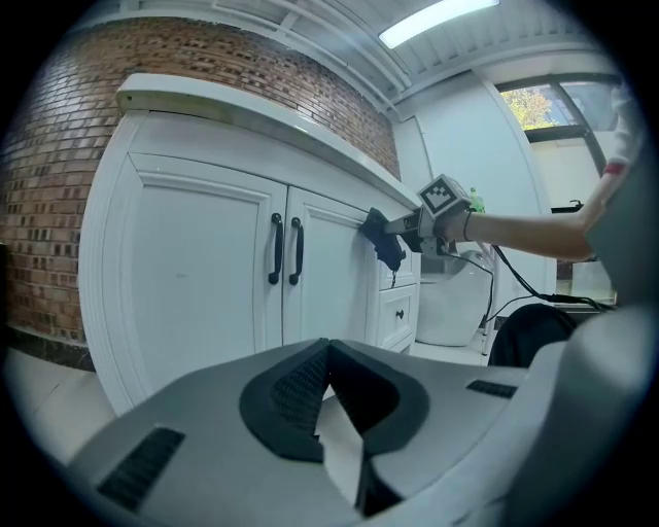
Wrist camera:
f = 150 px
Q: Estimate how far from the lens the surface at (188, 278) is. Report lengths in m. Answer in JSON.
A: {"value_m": 0.186}
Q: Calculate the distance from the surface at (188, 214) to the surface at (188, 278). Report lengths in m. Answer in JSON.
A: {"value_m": 0.097}
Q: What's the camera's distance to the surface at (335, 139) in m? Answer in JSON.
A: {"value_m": 0.306}
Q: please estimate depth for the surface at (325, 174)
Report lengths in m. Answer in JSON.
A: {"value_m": 0.342}
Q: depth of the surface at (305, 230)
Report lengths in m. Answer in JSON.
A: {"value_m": 0.311}
